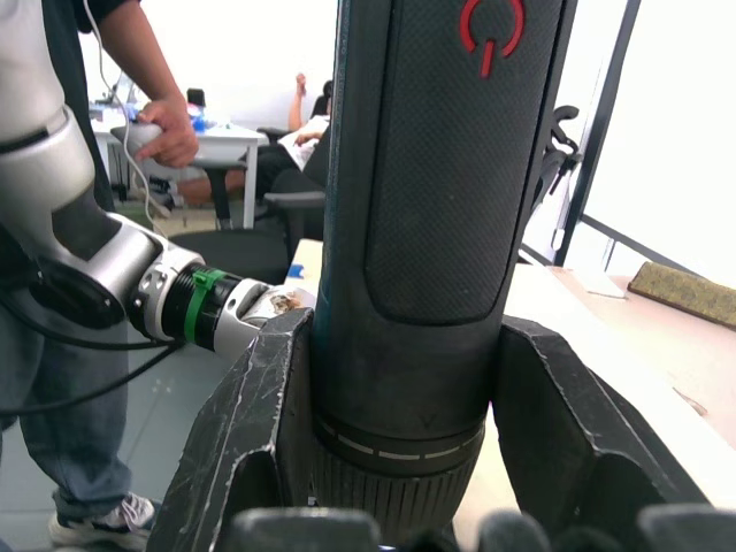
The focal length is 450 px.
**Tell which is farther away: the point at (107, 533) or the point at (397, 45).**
It would be the point at (107, 533).

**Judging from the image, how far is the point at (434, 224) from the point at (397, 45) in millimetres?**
Just about 26 mm.

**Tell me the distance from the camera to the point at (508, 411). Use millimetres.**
Its depth is about 84 mm.

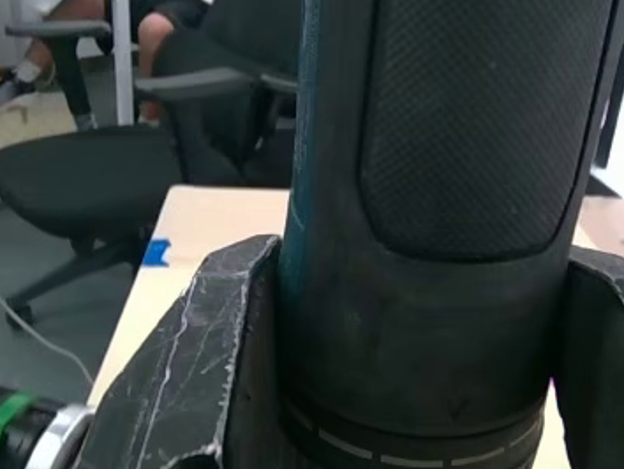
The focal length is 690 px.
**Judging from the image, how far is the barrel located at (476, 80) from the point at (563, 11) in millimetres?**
Just about 10 mm.

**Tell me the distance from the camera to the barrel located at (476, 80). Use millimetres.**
Its depth is about 64 mm.

